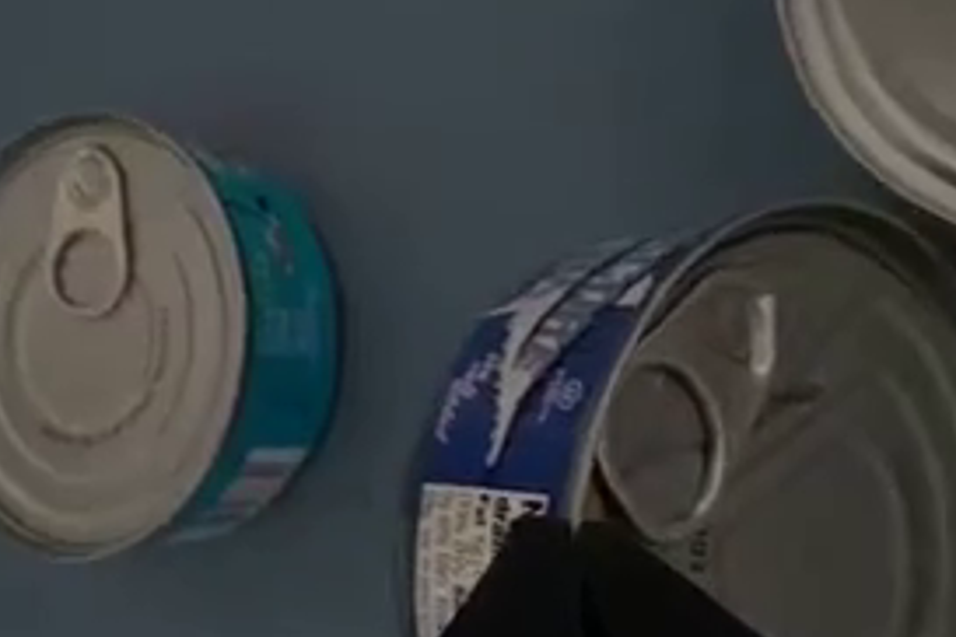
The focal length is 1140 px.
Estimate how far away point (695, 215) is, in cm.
19.2
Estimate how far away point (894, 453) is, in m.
0.149
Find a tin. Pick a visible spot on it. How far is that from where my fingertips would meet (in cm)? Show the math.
Where the fingertips would meet: at (562, 565), depth ~ 10.9 cm
Tin: at (134, 313), depth ~ 21.3 cm
Ahead = object depth - fingertip depth = 21.3 - 10.9 = 10.4 cm
Right of the fingertips ~ -7.0 cm
Down from the fingertips ~ -2.9 cm
Distance = sqrt(ahead**2 + right**2 + down**2) = sqrt(10.4**2 + (-7.0)**2 + (-2.9)**2) = 12.9 cm
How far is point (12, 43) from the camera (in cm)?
27.3
